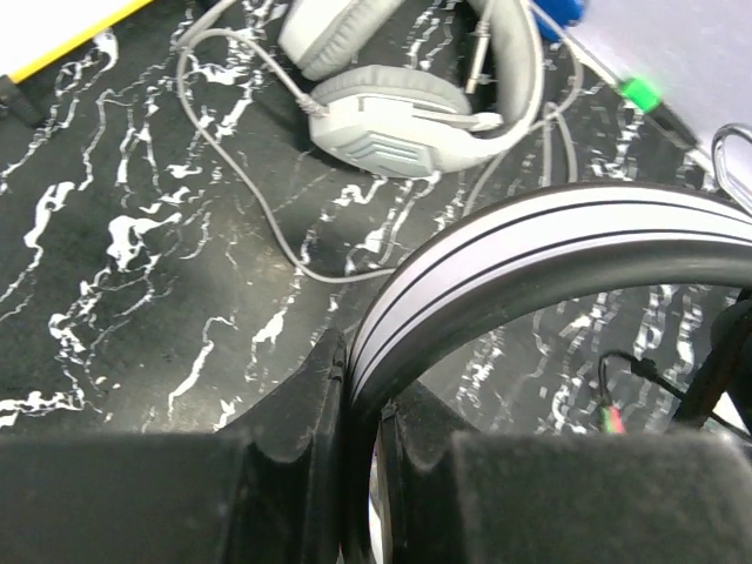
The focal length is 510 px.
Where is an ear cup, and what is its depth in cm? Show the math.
Location: (382, 81)
Edge pixels: (323, 82), (464, 93)
Span in pixels = √((464 − 323)² + (93 − 82)²) = 141 px
True span ≈ 9.5 cm
Depth = focal length × true span ÷ span in pixels = 510 × 9.5 ÷ 141 = 34.4 cm
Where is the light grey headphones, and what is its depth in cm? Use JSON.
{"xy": [396, 123], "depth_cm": 32.6}
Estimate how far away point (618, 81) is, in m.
0.493
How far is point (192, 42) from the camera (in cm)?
36.2
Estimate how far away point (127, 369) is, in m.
0.373
